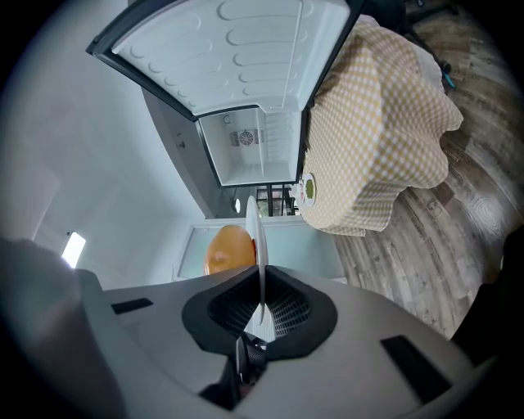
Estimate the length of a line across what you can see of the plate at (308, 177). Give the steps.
True size ≈ 15.6 cm
Edge pixels: (308, 173), (311, 206)
Size in pixels = √((311 - 308)² + (206 - 173)²) = 33 px
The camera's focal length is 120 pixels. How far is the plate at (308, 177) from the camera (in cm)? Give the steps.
Distance from the camera = focal length · true size / size in pixels = 120 · 15.6 / 33 = 56.7 cm
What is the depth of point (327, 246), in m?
1.73
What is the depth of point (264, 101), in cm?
33.0
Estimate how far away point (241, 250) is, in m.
0.12
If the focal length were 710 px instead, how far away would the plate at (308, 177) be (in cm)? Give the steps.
Distance from the camera = focal length · true size / size in pixels = 710 · 15.6 / 33 = 335.6 cm
